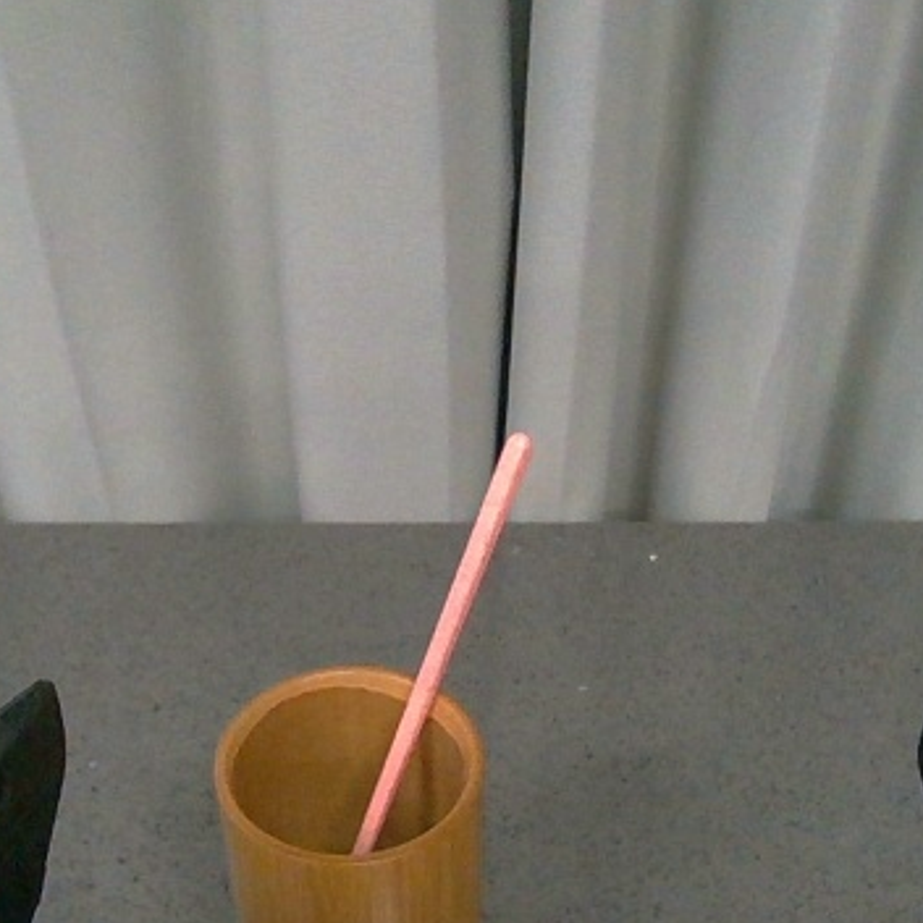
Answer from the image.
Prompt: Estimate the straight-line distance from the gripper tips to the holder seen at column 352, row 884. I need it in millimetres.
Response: 203 millimetres from the fingertips.

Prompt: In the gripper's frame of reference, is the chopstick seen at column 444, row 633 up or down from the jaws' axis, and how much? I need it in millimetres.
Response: It's 133 millimetres down in the gripper's frame.

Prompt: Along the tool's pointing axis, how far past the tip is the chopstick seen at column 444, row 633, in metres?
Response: About 0.180 metres along the axis.

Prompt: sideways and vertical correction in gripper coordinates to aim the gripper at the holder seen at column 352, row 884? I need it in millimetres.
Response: It's 18 millimetres left and 167 millimetres down.

